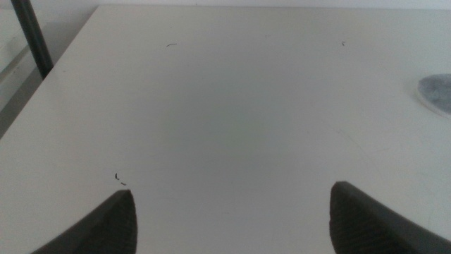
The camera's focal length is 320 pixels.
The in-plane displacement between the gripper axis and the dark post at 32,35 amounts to 9.1 inches left and 1.5 inches up.
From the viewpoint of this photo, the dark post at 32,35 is 14.9 inches away.
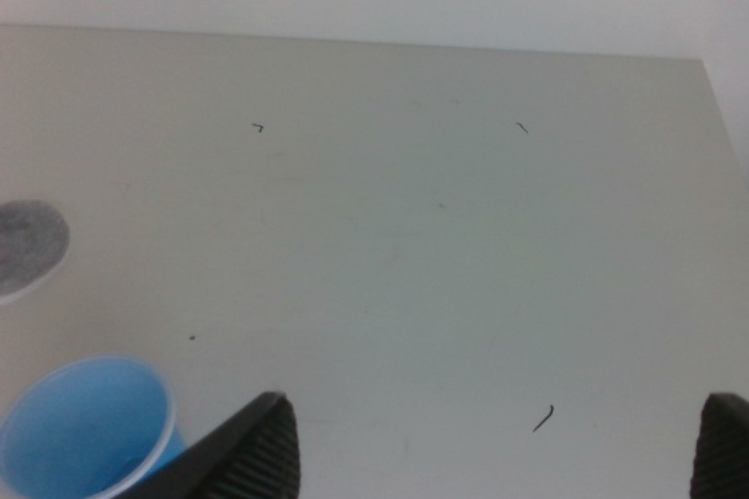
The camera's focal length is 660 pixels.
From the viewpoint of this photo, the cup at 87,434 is 12.3 inches away.
